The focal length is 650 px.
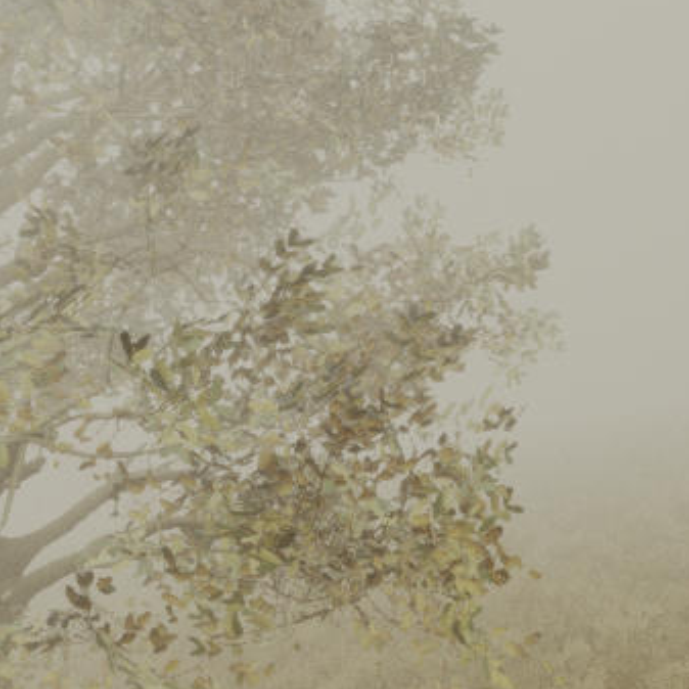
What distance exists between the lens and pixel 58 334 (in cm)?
461

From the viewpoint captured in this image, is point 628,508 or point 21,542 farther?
point 628,508

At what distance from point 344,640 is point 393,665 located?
0.86 m

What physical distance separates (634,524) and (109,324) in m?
11.4

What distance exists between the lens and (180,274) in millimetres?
8297

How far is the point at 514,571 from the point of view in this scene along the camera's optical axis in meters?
11.6

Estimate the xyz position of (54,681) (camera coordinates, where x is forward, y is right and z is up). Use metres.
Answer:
(5.04, -1.92, -2.31)

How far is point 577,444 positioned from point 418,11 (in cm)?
3061

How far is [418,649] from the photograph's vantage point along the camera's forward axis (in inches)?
196

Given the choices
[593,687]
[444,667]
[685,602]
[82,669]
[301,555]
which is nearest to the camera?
[301,555]

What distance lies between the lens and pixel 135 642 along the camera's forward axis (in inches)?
482

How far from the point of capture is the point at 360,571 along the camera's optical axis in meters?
4.80

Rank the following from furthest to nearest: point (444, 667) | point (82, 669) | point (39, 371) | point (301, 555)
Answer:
point (82, 669) > point (444, 667) > point (301, 555) > point (39, 371)

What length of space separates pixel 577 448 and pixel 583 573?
23026mm

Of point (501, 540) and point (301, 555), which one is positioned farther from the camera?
point (501, 540)

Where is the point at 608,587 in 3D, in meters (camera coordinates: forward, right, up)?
(9.39, 3.98, -3.62)

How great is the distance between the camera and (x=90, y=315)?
9.26 m

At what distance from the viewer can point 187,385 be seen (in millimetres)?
3473

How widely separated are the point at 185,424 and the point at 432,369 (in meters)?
2.12

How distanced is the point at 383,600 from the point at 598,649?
17.1 feet

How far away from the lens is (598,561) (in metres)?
11.1

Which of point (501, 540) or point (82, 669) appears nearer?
point (82, 669)
